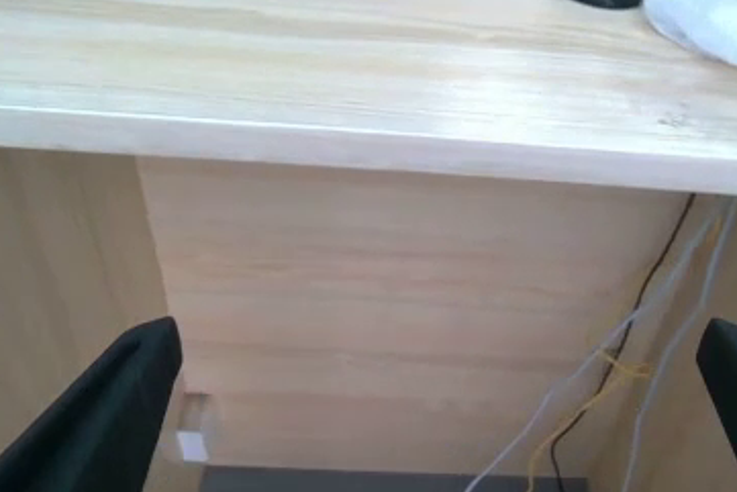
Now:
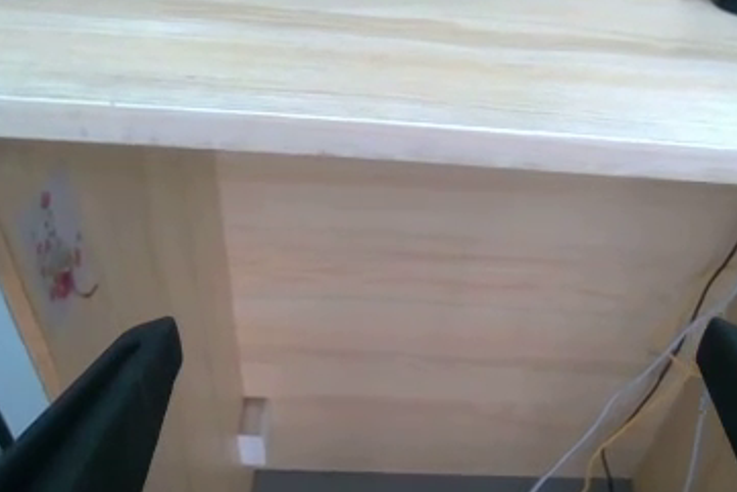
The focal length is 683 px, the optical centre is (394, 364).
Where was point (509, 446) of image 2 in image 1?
[457, 444]
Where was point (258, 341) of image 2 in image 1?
[193, 338]
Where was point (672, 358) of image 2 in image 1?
[610, 356]
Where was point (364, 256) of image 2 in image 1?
[292, 252]
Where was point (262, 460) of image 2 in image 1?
[203, 456]
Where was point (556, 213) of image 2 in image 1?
[482, 209]
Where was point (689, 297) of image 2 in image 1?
[628, 294]
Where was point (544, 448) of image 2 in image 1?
[492, 446]
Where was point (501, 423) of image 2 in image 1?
[446, 421]
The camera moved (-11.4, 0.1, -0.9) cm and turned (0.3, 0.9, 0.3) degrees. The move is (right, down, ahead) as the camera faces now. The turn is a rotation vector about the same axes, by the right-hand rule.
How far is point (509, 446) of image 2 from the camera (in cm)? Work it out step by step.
Match in image 1: (457, 444)
Lens distortion: small
With the camera's turn undone = (457, 444) rotated by (-0.3, -0.9, -0.3) degrees = (447, 447)
Shift in x = 447 - 509 = -62 px
Pixels from centre = 447 - 394 = 53 px
Depth = (focal length * move right - pixels from centre * move ahead) / shift = (683 * (-11.4) - 53 * (-0.9)) / (-62) = (-7786.2 - (-47.7)) / (-62) = -7738.5 / (-62) = 124.8 cm
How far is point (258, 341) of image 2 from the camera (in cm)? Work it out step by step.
Match in image 1: (193, 338)
Lens distortion: small
With the camera's turn undone = (193, 338) rotated by (-0.3, -0.9, -0.3) degrees = (181, 343)
Shift in x = 181 - 258 = -77 px
Pixels from centre = 181 - 394 = -213 px
Depth = (focal length * move right - pixels from centre * move ahead) / shift = (683 * (-11.4) - (-213) * (-0.9)) / (-77) = (-7786.2 - 191.7) / (-77) = -7977.9 / (-77) = 103.6 cm
